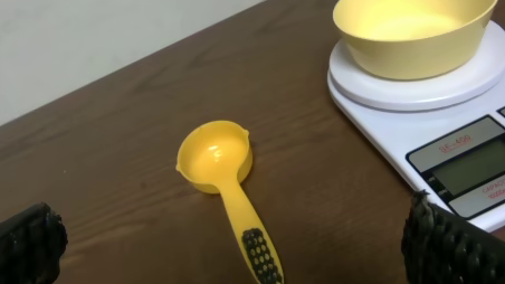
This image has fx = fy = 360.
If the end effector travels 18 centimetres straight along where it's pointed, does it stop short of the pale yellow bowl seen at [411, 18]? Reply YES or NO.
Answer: YES
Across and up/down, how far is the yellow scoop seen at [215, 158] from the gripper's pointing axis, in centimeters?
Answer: left: 1.7 centimetres, then down: 11.6 centimetres
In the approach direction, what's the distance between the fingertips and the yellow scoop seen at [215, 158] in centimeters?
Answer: 19.1 centimetres
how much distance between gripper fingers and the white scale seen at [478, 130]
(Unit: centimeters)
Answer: 22.4 centimetres
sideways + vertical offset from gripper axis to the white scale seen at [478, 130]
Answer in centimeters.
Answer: right: 16.6 centimetres, then down: 5.6 centimetres
